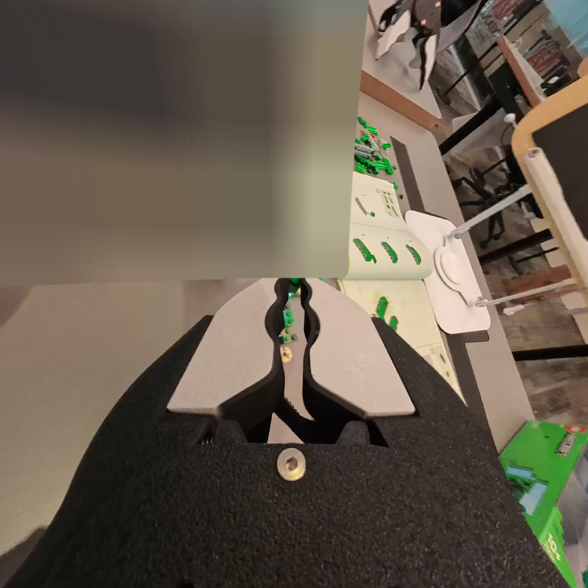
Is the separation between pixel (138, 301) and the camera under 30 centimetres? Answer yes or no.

Yes

